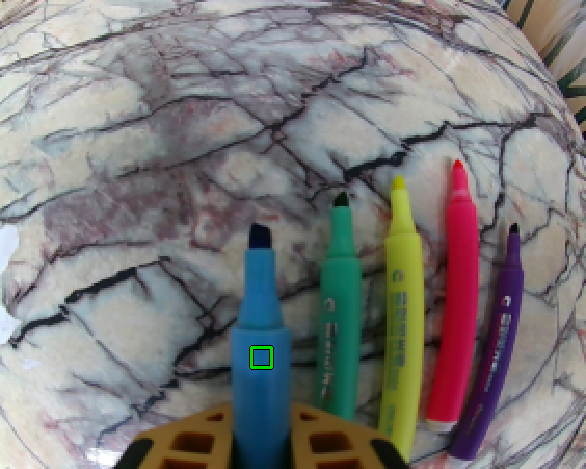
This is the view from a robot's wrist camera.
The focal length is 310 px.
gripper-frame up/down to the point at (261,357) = 3.1 cm up.
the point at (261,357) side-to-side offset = 0.3 cm to the left.
